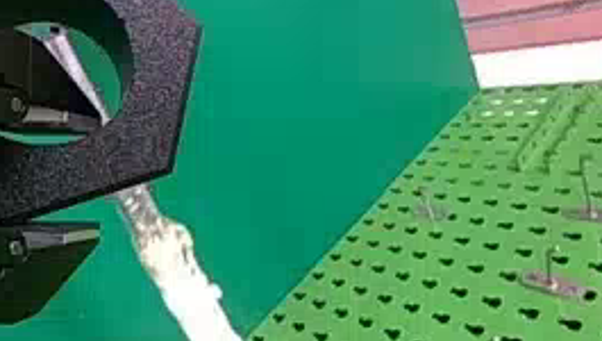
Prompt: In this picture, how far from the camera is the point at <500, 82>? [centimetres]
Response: ~147 centimetres

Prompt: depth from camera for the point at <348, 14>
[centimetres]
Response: ~91 centimetres

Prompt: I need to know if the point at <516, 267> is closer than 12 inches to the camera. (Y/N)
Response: N

